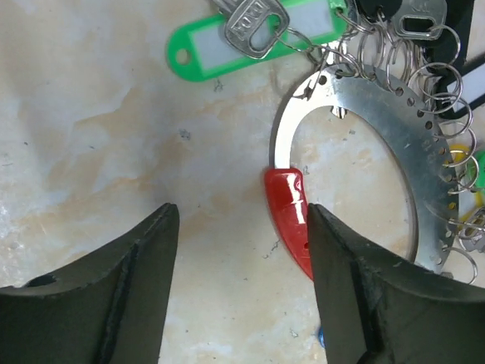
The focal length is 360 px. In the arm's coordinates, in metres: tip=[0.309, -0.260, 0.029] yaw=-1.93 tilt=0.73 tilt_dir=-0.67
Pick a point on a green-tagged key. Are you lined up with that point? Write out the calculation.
Green-tagged key: pixel (201, 56)
Where the gripper would land if it went straight down: (235, 202)
Error right in the picture ≈ -0.015 m
Error up in the picture ≈ 0.063 m
Picture right, in the arm's axes = (cos(yaw), sin(yaw)) = (cos(-1.93), sin(-1.93)) = (-0.352, -0.936)
Picture up, in the arm's axes = (-sin(yaw), cos(yaw)) = (0.936, -0.352)
Move = error right * picture right + error up * picture up = -0.015 * (-0.352, -0.936) + 0.063 * (0.936, -0.352) = (0.064, -0.008) m
Target = tip + move = (0.309, -0.260) + (0.064, -0.008) = (0.373, -0.268) m
Length of the move = sqrt(0.064^2 + (-0.008)^2) = 0.064 m
Lined up (within 0.02 m)? 0.064 >= 0.02, so no
